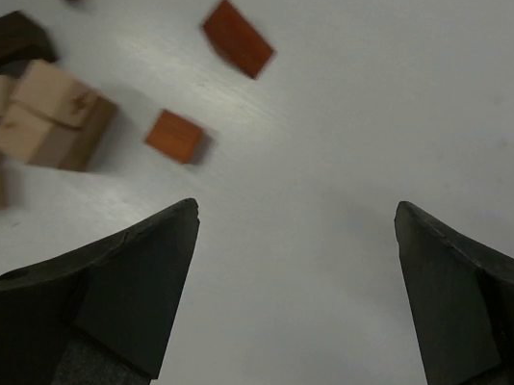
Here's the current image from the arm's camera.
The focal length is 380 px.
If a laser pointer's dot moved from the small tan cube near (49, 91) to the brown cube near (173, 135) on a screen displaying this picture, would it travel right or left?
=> right
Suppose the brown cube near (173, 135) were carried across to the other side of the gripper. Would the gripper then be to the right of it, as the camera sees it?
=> no
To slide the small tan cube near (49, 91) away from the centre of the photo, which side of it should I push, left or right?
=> right
